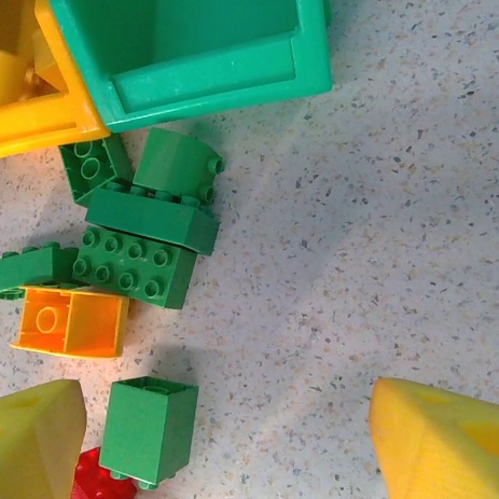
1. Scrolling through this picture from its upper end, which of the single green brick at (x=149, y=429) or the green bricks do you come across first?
The green bricks.
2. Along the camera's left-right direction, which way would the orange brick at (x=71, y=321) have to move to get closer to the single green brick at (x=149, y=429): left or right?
Right.
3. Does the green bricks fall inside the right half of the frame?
No.
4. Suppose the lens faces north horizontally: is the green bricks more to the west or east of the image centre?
West.
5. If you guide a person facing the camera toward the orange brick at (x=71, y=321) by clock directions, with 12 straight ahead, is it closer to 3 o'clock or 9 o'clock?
3 o'clock.
